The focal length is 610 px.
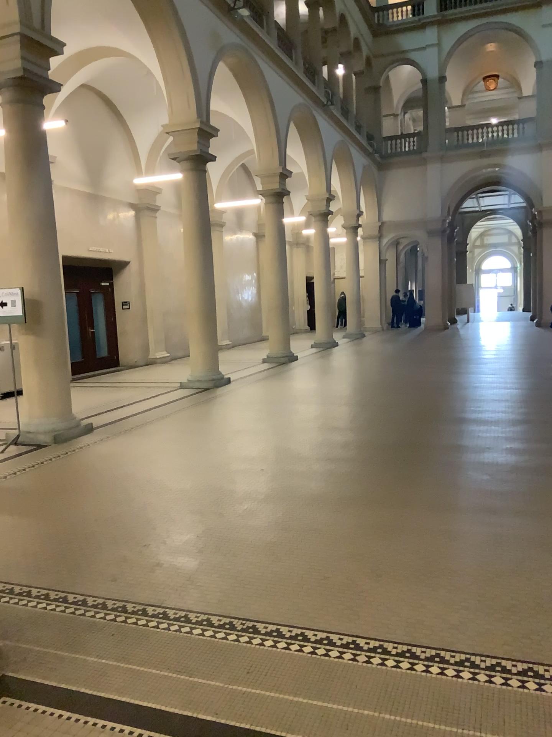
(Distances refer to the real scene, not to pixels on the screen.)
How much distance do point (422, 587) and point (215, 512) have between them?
174 cm

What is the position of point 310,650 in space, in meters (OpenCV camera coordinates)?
(0.16, 1.28, 2.70)

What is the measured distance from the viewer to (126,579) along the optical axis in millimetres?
3471

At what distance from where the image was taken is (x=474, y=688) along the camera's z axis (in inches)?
94.9

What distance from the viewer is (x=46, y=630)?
9.75ft

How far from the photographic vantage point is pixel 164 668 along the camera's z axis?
262 cm

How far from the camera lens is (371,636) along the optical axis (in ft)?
9.16

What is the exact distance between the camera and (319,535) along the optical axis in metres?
3.99

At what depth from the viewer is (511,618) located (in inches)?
114

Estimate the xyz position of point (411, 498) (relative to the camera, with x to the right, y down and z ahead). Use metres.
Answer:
(1.02, 1.03, 4.58)

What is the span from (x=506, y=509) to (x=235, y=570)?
6.43 feet

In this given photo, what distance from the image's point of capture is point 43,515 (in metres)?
4.53

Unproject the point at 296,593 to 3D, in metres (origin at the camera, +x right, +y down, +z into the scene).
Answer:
(0.11, 1.23, 3.24)

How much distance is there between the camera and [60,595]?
3307mm
